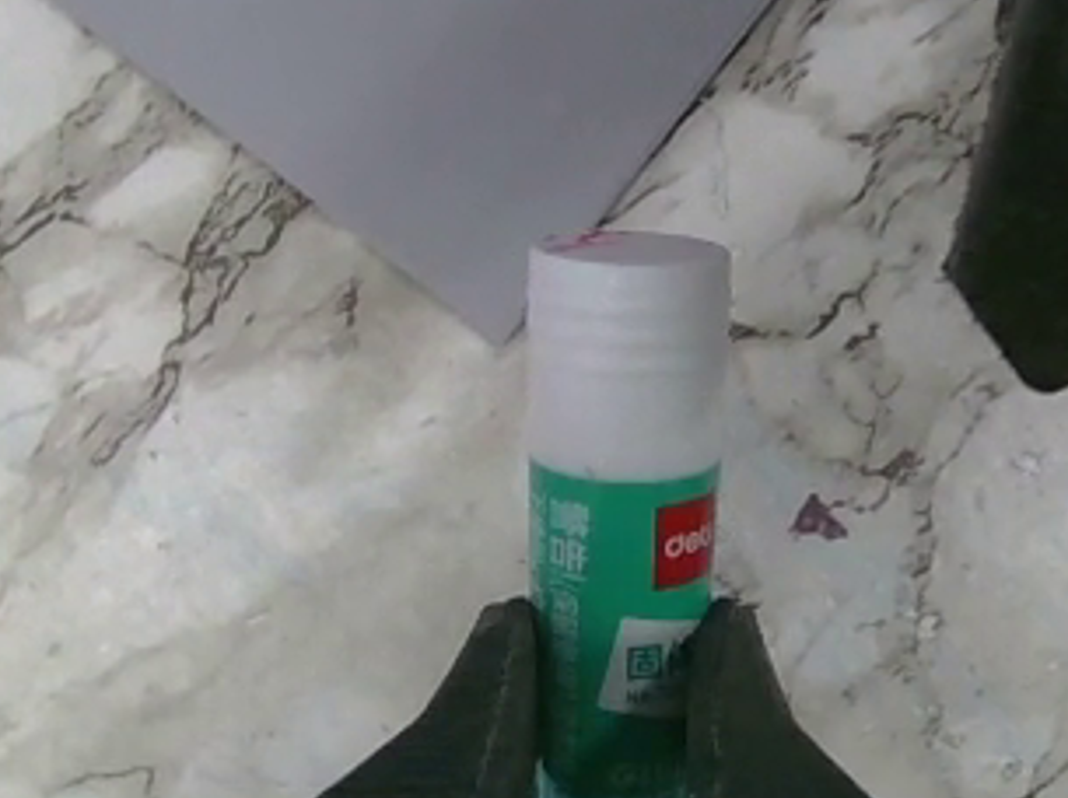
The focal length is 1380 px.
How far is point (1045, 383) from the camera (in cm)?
9.8
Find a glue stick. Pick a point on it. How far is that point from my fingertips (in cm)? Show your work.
Where the fingertips would meet: at (628, 642), depth ≈ 14.9 cm
Glue stick: at (628, 309), depth ≈ 12.5 cm
Forward = object depth − fingertip depth = 12.5 − 14.9 = -2.4 cm
Right of the fingertips ≈ 0.1 cm
Down from the fingertips ≈ -3.3 cm
Straight-line distance = √(forward² + right² + down²) = √((-2.4)² + 0.1² + (-3.3)²) = 4.1 cm
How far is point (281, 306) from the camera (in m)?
0.224
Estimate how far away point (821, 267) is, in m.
0.233
